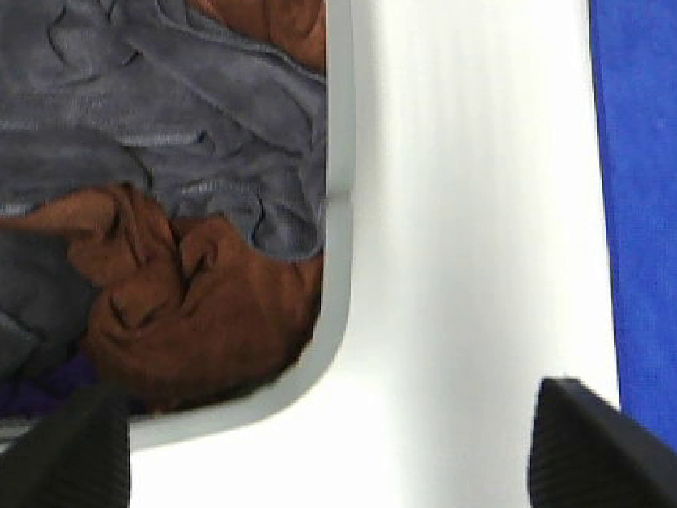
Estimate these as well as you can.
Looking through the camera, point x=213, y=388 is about 40.8 centimeters away.
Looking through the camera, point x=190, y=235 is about 42.7 centimeters away.
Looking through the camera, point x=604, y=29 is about 47.6 centimeters away.
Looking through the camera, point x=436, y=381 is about 44.1 centimeters away.
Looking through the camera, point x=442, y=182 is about 46.2 centimeters away.
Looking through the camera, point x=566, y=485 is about 10.7 centimeters away.
